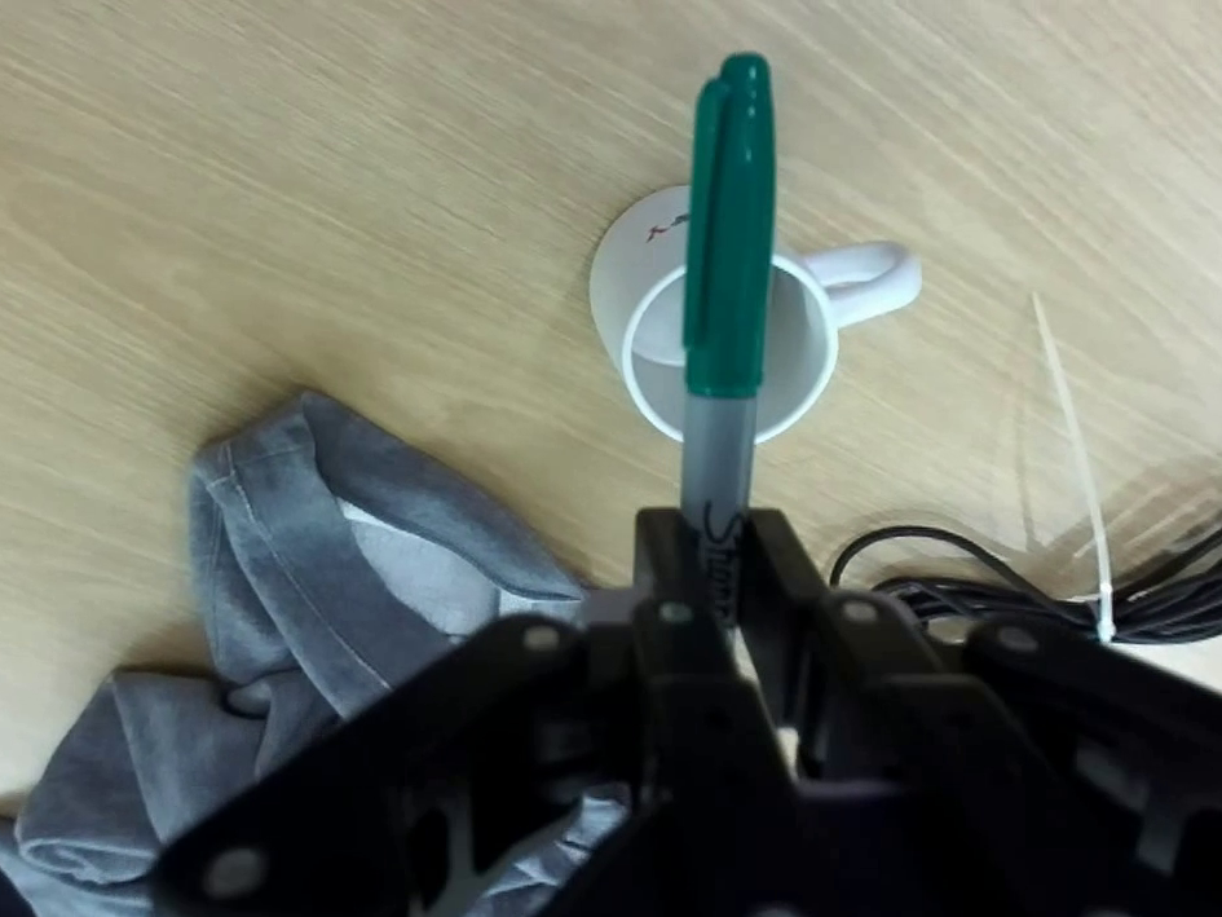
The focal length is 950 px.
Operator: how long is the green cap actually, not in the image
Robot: 5 cm.
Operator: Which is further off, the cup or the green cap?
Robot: The cup.
